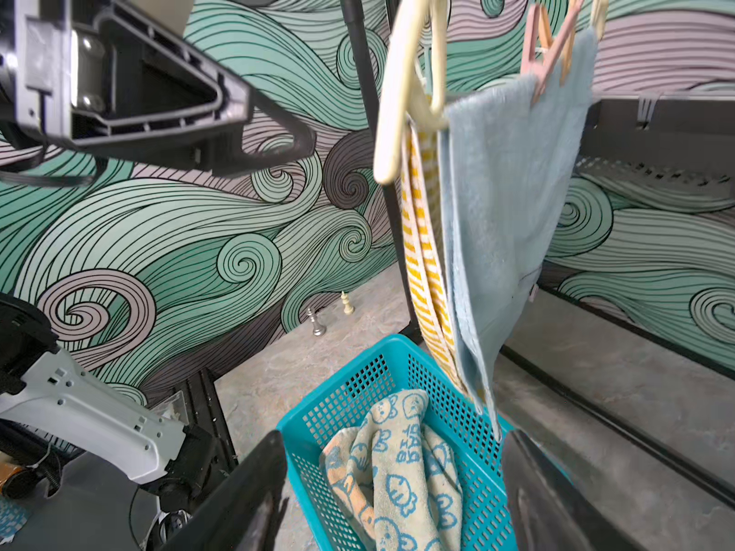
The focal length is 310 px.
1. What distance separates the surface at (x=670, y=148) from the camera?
~0.321 meters
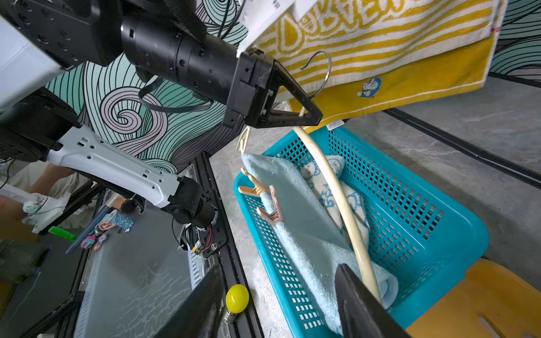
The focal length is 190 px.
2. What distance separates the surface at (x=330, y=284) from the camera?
~0.078 meters
